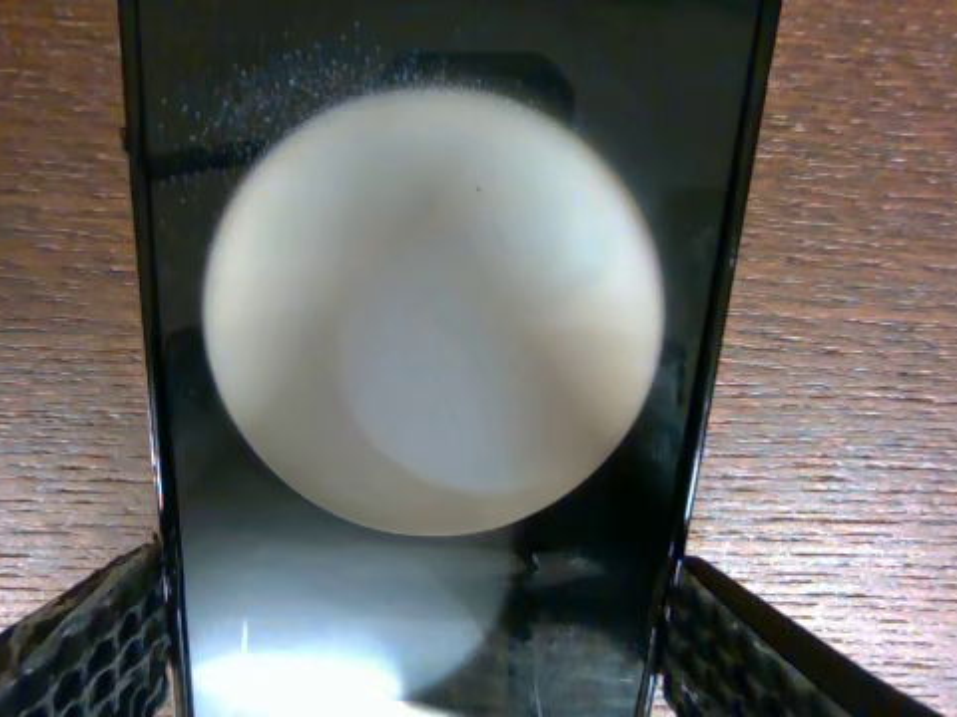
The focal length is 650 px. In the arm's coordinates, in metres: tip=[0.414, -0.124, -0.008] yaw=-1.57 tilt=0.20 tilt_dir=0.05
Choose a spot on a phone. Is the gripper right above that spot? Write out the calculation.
Phone: at (337, 616)
Where the gripper would land: (423, 588)
Error right in the image ≈ -0.011 m
Error up in the image ≈ -0.001 m
Image right, in the arm's axes = (cos(yaw), sin(yaw)) = (cos(-1.57), sin(-1.57)) = (0.001, -1.000)
Image up, in the arm's axes = (-sin(yaw), cos(yaw)) = (1.000, 0.001)
Move = error right × image right + error up × image up = -0.011 × (0.001, -1.000) + (-0.001) × (1.000, 0.001) = (-0.001, 0.011) m
Goal = tip + move = (0.414, -0.124) + (-0.001, 0.011) = (0.413, -0.113) m
Distance to move = √((-0.001)² + 0.011²) = 0.011 m
Lined up (within 0.02 m)? 0.011 < 0.02, so yes
